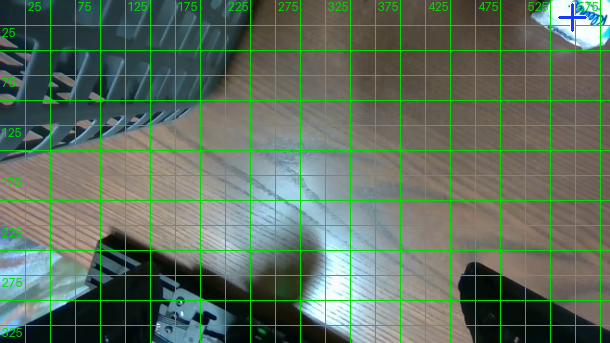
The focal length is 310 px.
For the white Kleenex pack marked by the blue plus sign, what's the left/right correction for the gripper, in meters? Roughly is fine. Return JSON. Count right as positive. {"right_m": 0.20}
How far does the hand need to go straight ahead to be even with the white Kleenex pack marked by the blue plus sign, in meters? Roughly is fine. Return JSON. {"answer_m": 0.19}
